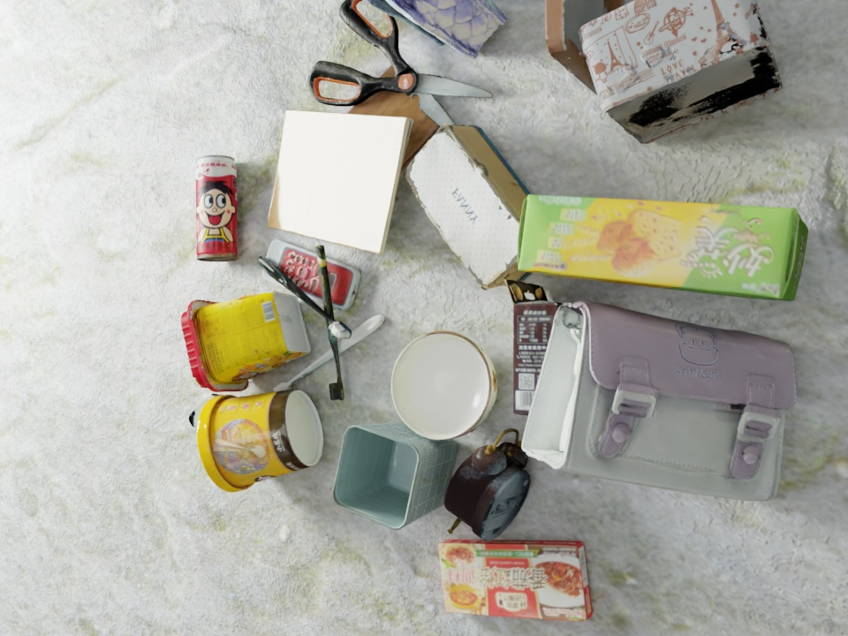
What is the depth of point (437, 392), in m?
0.83
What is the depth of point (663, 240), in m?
0.67
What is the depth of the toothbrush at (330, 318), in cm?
95.7
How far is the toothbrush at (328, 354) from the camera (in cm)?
98.0
